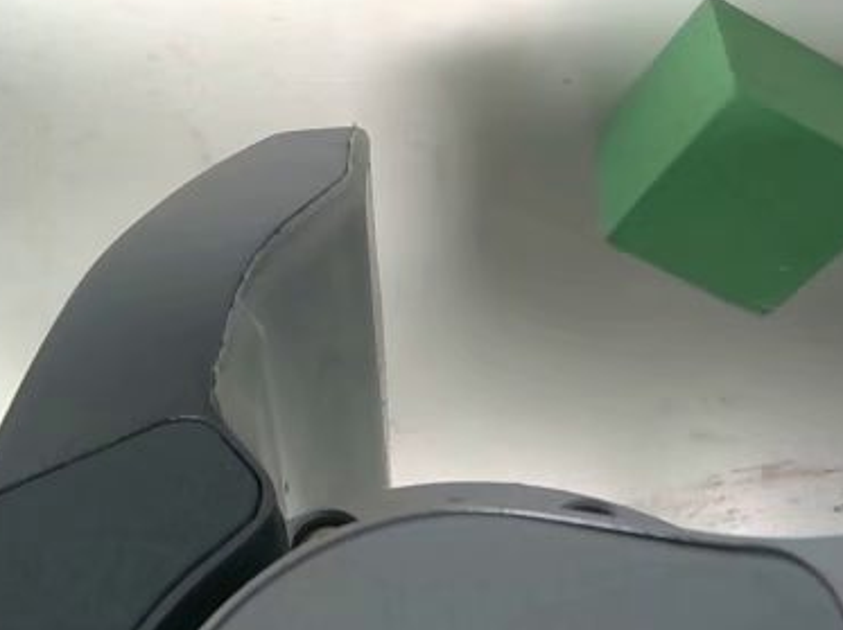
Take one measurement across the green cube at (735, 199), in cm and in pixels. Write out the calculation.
Physical size ≈ 5.4 cm
Edge pixels: (690, 282), (817, 52)
Apparent size = sqrt((817 - 690)^2 + (282 - 52)^2) = 263 px
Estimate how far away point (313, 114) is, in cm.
21.8
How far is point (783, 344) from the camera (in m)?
0.24
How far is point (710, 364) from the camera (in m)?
0.24
